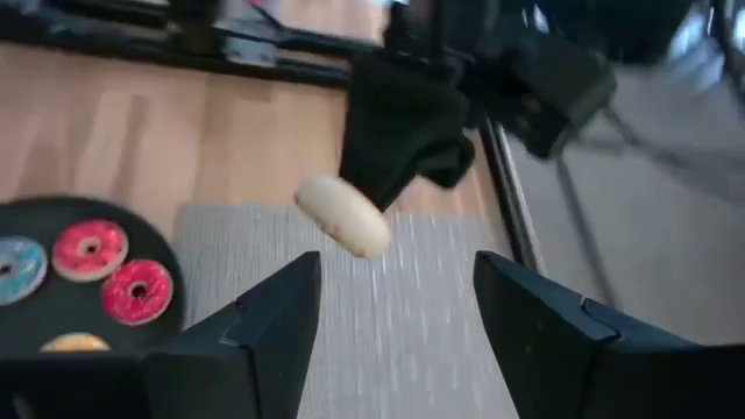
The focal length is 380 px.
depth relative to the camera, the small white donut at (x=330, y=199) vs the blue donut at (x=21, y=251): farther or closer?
Closer.
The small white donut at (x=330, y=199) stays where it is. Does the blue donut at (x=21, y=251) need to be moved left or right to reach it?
Right.
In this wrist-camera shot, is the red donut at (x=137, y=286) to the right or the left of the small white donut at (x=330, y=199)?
Left.
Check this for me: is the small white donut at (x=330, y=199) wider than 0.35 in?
Yes.
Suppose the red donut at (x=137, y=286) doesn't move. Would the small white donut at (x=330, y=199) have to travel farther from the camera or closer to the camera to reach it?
Farther.
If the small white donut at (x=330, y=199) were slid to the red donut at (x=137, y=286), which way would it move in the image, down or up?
Down.
